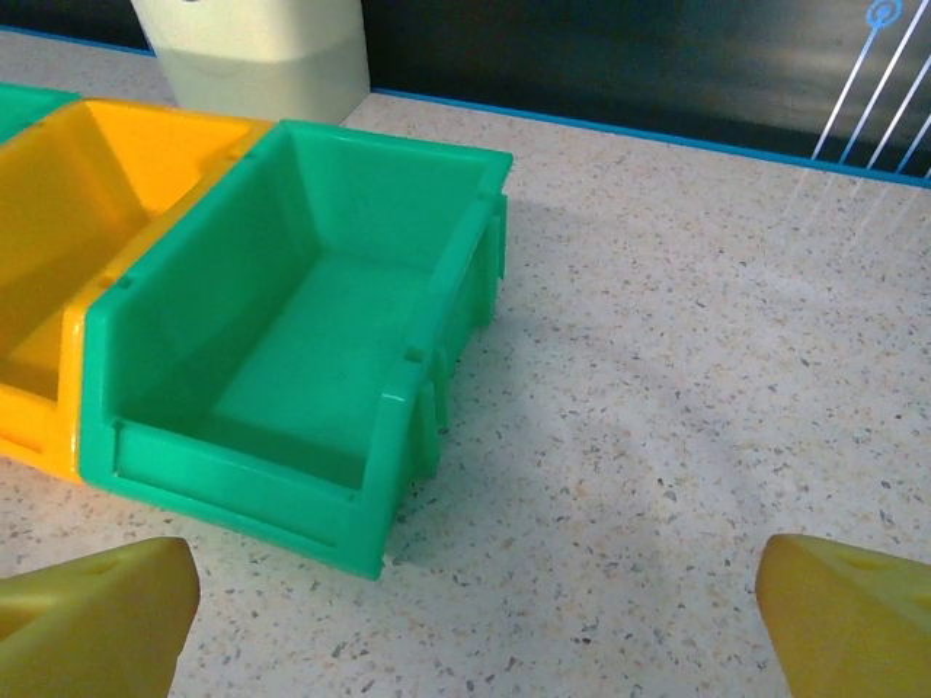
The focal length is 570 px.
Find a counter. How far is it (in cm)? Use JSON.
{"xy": [684, 394], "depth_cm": 26.7}
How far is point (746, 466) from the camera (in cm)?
24.2
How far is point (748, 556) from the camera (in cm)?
21.8
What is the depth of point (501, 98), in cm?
47.2
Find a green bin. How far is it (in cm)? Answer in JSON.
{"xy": [293, 365], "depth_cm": 27.8}
